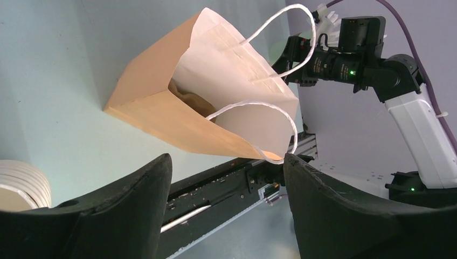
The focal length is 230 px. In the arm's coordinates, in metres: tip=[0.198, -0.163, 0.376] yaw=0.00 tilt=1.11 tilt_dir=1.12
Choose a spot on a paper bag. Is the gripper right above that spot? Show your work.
Paper bag: pixel (217, 69)
Spot straight below the gripper: (98, 149)
Error right in the picture ≈ 0.137 m
Error up in the picture ≈ 0.131 m
Picture right, in the arm's axes = (cos(yaw), sin(yaw)) = (cos(0.00), sin(0.00)) = (1.000, 0.000)
Picture up, in the arm's axes = (-sin(yaw), cos(yaw)) = (0.000, 1.000)
Move = error right × picture right + error up × picture up = 0.137 × (1.000, 0.000) + 0.131 × (0.000, 1.000) = (0.137, 0.131) m
Goal = tip + move = (0.198, -0.163) + (0.137, 0.131) = (0.335, -0.032) m
Distance to move = √(0.137² + 0.131²) = 0.190 m
Lined up (within 0.02 m)? 0.190 ≥ 0.02, so no
